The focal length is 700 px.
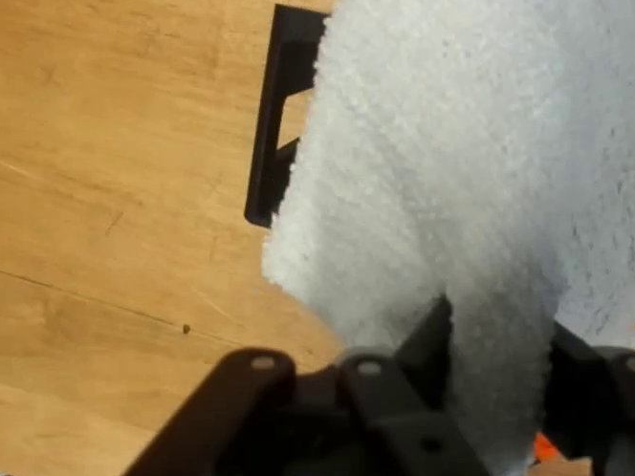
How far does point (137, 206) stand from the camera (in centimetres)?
41.6

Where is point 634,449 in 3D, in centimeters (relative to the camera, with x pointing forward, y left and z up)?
(9.5, -4.4, -2.9)

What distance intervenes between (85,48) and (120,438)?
246 millimetres

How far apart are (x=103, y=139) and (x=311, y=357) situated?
175 millimetres

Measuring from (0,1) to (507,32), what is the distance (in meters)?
0.35

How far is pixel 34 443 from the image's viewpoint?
482 mm

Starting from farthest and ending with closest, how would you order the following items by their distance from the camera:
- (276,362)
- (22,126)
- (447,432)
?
(22,126) > (276,362) > (447,432)

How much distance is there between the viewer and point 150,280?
0.43 m

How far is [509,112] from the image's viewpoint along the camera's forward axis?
0.14 metres

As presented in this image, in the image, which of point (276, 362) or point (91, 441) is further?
point (91, 441)

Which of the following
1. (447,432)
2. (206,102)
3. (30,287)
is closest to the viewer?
(447,432)

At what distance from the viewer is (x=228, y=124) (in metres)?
0.39

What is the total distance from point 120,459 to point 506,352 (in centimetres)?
39.2

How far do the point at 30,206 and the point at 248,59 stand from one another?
0.17m

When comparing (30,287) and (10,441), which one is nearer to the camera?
(30,287)

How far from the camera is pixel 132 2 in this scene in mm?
384

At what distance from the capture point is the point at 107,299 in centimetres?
43.8

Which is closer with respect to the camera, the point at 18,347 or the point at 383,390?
the point at 383,390

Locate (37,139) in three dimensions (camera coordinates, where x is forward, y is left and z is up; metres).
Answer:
(0.419, 0.163, 0.058)

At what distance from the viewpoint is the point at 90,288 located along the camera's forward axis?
1.439 feet

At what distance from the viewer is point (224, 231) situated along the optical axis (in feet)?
1.34

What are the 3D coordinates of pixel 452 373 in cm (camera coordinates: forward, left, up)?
(12.4, -2.4, -2.4)

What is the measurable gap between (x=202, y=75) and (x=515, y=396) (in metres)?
0.29
